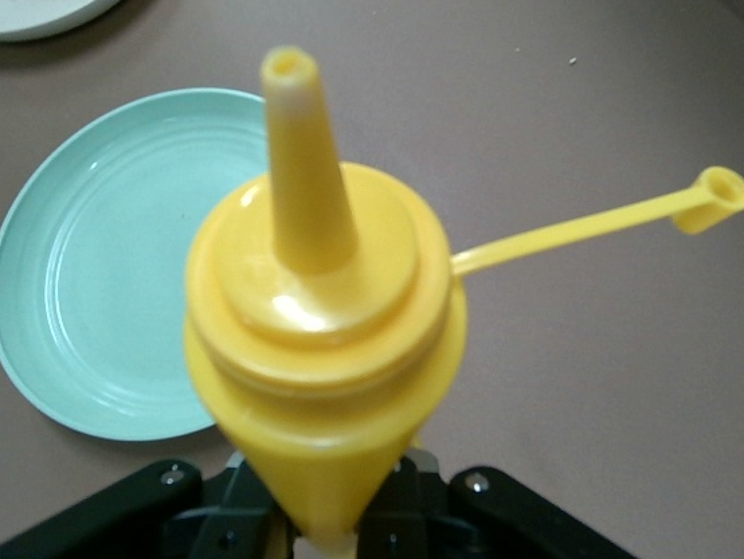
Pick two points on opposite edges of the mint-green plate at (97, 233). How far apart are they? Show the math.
Actual span ≈ 18.8 cm
Edges: (82, 430), (154, 96)
Span in pixels = √((154 − 82)² + (430 − 96)²) = 342 px
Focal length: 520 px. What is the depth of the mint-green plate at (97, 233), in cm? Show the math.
Distance = focal length × actual span / span in pixels = 520 × 18.8 / 342 = 28.6 cm
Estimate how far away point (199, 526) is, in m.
0.104
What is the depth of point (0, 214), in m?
0.322
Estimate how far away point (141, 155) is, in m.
0.317
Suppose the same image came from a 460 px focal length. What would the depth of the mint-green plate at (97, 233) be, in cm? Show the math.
Distance = focal length × actual span / span in pixels = 460 × 18.8 / 342 = 25.3 cm
